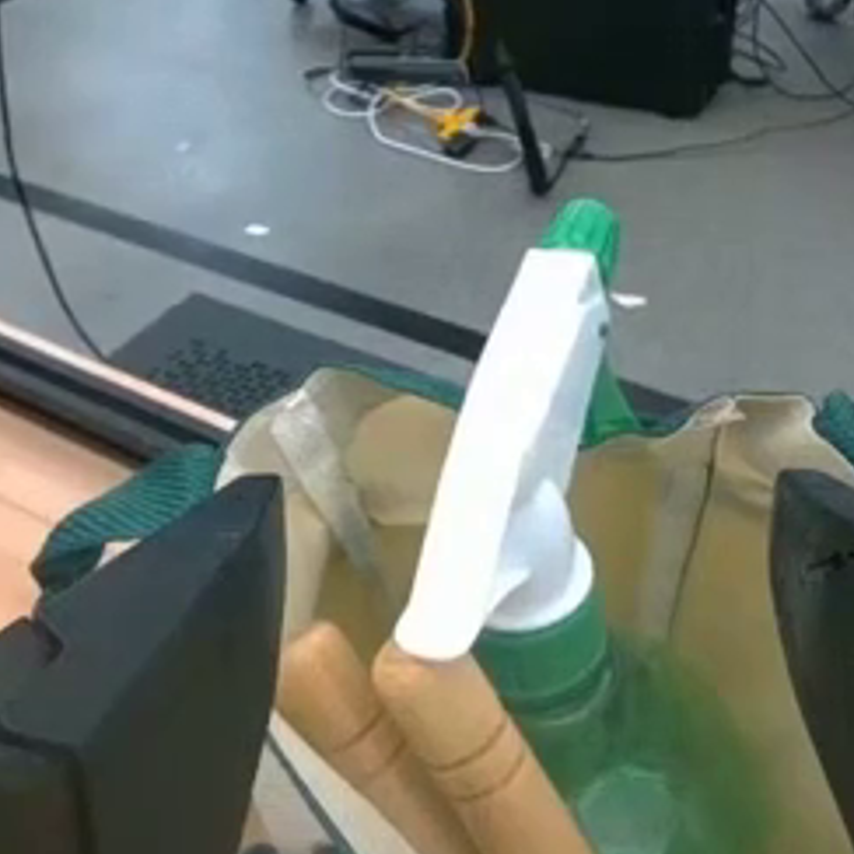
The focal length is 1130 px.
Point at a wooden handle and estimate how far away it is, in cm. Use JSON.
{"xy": [442, 701], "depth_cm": 17.6}
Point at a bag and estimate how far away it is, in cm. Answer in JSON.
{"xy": [673, 477], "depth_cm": 21.4}
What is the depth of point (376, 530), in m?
0.227
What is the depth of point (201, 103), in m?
2.701
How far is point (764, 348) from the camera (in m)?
1.841
